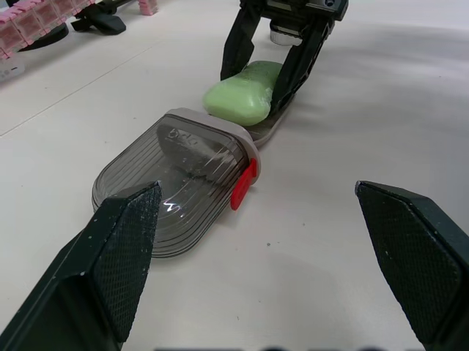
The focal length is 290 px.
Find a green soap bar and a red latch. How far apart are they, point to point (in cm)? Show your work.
Green soap bar: at (239, 99), depth ≈ 19.4 cm
Red latch: at (250, 173), depth ≈ 16.3 cm
Offset in the image plane ≈ 5.0 cm
Depth offset = 19.4 − 16.3 = 3.1 cm
Straight-line distance = √(offset in the image plane² + depth offset²) = √(5.0² + 3.1²) = 5.9 cm
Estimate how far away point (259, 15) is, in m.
0.224
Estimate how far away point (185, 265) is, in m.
0.130
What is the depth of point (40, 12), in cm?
29.3
